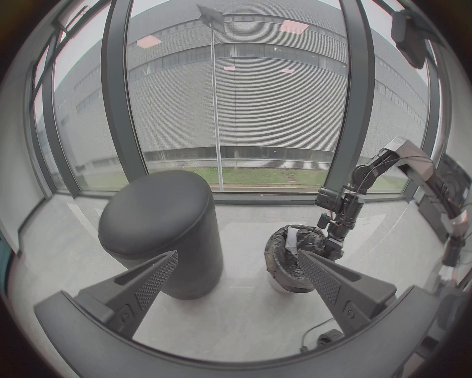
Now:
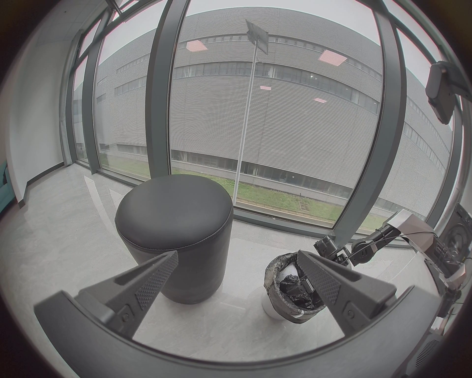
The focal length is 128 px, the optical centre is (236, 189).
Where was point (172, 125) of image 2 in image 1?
[142, 126]
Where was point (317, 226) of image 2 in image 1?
[307, 193]
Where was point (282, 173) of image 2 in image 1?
[263, 150]
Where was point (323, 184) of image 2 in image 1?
[306, 153]
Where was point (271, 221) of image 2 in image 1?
[261, 200]
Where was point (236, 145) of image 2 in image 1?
[212, 132]
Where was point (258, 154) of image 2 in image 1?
[235, 136]
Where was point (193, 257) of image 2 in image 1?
[181, 251]
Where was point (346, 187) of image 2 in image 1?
[328, 151]
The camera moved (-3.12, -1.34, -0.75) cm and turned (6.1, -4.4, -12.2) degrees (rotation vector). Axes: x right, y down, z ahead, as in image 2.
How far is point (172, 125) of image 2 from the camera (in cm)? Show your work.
Match in image 1: (142, 126)
Lens distortion: too large to triangulate
Depth by eye ~ 80.6 cm
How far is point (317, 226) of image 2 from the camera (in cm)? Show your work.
Match in image 1: (307, 193)
Lens distortion: too large to triangulate
Depth by eye ~ 87.2 cm
